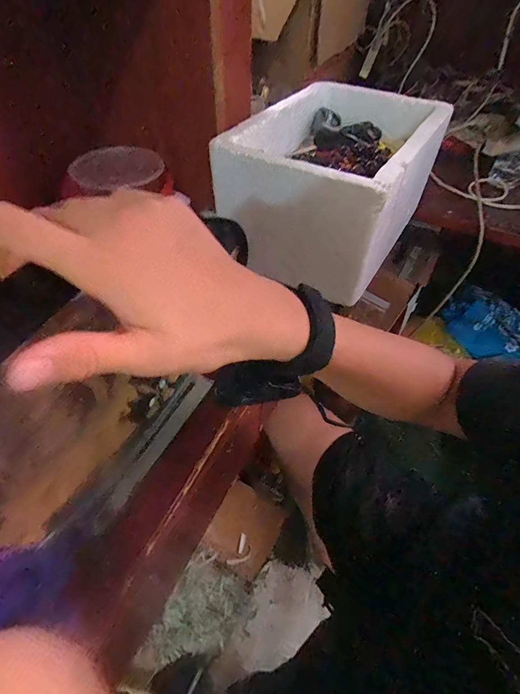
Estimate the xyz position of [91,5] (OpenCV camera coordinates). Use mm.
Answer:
(-217, -439, 461)

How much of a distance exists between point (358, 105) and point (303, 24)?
26.0cm

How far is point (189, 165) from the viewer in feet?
1.930

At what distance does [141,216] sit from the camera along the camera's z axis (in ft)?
0.627

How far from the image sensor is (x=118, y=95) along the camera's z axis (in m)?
0.537

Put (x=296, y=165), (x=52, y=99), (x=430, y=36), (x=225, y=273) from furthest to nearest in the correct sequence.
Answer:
(x=430, y=36)
(x=52, y=99)
(x=296, y=165)
(x=225, y=273)

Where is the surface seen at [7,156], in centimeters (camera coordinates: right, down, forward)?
(-41.5, -31.3, 58.9)

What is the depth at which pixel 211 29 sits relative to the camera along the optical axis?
1.454 ft

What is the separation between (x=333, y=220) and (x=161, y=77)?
329mm

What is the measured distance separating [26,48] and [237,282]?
0.564 m

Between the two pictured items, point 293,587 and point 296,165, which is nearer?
point 296,165

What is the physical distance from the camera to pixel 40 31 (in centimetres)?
49.0

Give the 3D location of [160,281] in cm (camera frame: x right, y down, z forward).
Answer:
(-5.3, -3.5, 18.9)

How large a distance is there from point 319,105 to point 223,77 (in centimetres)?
19.3

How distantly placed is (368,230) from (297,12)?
0.577 meters

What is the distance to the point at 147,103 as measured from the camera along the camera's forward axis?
535mm

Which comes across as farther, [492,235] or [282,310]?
[492,235]

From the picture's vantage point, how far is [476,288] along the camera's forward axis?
950 millimetres

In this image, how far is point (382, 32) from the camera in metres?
0.861

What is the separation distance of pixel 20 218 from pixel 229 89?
0.486 m

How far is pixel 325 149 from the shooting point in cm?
57.5

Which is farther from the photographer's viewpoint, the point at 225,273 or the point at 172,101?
the point at 172,101

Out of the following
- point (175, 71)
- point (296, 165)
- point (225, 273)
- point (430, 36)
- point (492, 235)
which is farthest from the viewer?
point (430, 36)
